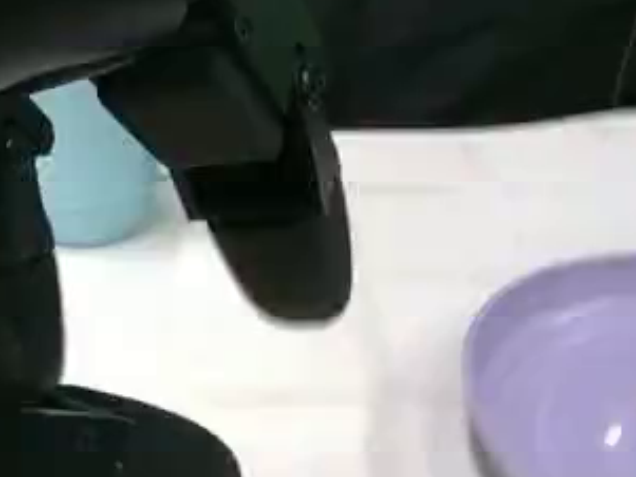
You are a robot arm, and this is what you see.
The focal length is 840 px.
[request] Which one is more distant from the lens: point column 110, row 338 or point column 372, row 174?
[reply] Point column 372, row 174, I'd say.
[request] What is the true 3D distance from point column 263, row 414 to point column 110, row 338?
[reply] 80 millimeters or so.
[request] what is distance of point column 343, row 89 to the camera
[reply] Estimated at 754 millimeters.
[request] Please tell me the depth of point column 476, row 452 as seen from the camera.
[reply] The depth is 299 millimeters.
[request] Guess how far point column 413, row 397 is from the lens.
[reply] That's 324 millimeters.
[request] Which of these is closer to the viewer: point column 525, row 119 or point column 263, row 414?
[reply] The nearer one is point column 263, row 414.
